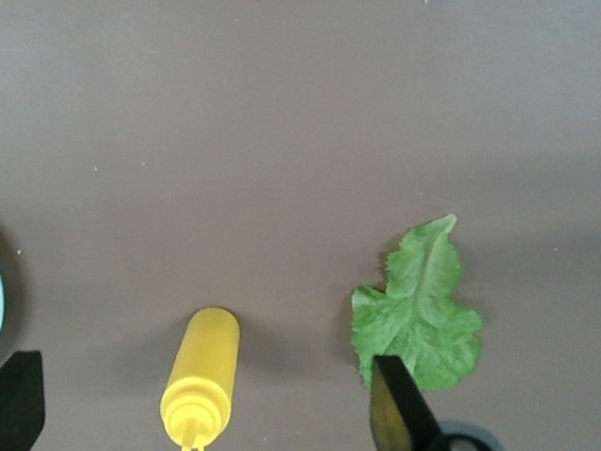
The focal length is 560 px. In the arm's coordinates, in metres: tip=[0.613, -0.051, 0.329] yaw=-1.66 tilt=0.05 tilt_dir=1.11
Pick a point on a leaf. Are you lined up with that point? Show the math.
Leaf: pixel (413, 321)
Spot straight below the gripper: (249, 194)
Gap right in the image ≈ 0.142 m
Gap up in the image ≈ -0.113 m
Image right, in the arm's axes = (cos(yaw), sin(yaw)) = (cos(-1.66), sin(-1.66)) = (-0.089, -0.996)
Image up, in the arm's axes = (-sin(yaw), cos(yaw)) = (0.996, -0.089)
Move = gap right * image right + gap up * image up = 0.142 * (-0.089, -0.996) + (-0.113) * (0.996, -0.089) = (-0.125, -0.131) m
Goal = tip + move = (0.613, -0.051) + (-0.125, -0.131) = (0.488, -0.182) m
Distance to move = sqrt((-0.125)^2 + (-0.131)^2) = 0.181 m
Lined up (within 0.02 m)? 0.181 >= 0.02, so no
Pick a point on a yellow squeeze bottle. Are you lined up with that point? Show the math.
Yellow squeeze bottle: pixel (195, 408)
Spot straight below the gripper: (249, 194)
Gap right in the image ≈ -0.033 m
Gap up in the image ≈ -0.117 m
Image right, in the arm's axes = (cos(yaw), sin(yaw)) = (cos(-1.66), sin(-1.66)) = (-0.089, -0.996)
Image up, in the arm's axes = (-sin(yaw), cos(yaw)) = (0.996, -0.089)
Move = gap right * image right + gap up * image up = -0.033 * (-0.089, -0.996) + (-0.117) * (0.996, -0.089) = (-0.114, 0.043) m
Goal = tip + move = (0.613, -0.051) + (-0.114, 0.043) = (0.499, -0.008) m
Distance to move = sqrt((-0.114)^2 + 0.043^2) = 0.122 m
Lined up (within 0.02 m)? 0.122 >= 0.02, so no
